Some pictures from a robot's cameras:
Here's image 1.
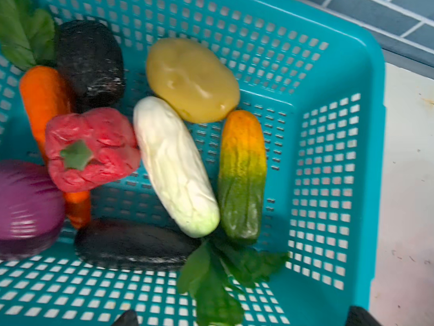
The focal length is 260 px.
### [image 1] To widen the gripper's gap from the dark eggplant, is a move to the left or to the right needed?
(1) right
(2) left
(1)

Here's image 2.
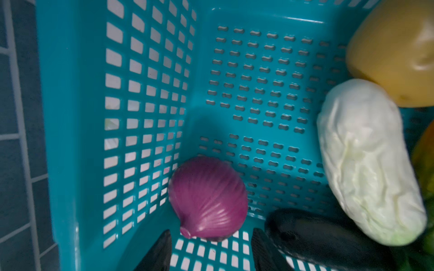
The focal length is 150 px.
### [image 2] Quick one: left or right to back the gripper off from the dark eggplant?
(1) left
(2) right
(1)

